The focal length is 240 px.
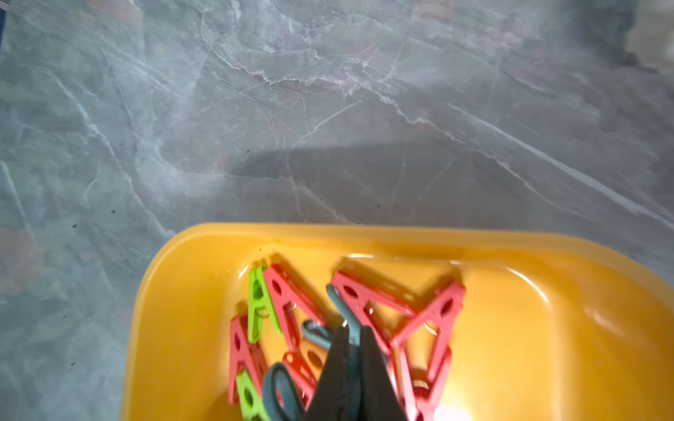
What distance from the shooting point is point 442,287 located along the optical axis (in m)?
0.150

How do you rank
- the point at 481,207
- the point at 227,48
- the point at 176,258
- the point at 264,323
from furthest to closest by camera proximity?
the point at 227,48
the point at 264,323
the point at 481,207
the point at 176,258

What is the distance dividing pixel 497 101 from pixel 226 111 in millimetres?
212

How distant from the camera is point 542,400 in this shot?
0.132 meters

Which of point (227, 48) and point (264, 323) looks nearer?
point (264, 323)

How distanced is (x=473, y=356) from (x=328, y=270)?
0.333 ft

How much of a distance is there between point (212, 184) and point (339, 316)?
14.8 centimetres

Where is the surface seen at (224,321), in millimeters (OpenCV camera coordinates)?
(-88, 79, 171)

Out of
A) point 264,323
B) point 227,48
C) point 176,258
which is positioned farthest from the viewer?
point 227,48

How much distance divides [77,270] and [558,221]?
41.0 cm

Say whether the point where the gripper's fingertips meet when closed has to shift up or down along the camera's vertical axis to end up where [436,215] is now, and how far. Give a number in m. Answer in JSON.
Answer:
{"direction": "up", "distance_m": 0.044}

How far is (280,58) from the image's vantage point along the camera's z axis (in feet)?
0.655

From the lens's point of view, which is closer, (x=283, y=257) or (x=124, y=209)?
(x=283, y=257)

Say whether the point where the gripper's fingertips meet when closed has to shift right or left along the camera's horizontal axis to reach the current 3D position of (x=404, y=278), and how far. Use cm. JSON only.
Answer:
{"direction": "right", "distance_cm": 3.8}

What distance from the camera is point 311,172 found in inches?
7.16

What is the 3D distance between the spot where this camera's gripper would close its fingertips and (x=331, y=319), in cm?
7.2

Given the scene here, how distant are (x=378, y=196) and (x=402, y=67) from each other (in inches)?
3.54

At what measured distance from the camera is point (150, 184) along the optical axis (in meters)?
0.221

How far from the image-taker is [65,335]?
230 mm

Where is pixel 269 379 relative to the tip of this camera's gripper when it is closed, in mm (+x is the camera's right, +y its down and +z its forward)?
(-36, 24, 13)

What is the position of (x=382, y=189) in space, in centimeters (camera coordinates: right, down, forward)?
(2.6, -1.0, 16.7)

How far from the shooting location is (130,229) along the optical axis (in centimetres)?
22.2

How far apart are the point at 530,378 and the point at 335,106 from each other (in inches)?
8.06

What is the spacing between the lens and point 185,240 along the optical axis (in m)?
0.124

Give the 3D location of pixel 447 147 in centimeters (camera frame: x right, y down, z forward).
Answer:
(6.8, -3.7, 16.0)

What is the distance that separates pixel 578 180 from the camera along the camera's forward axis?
141 millimetres

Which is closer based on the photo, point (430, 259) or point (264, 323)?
point (430, 259)
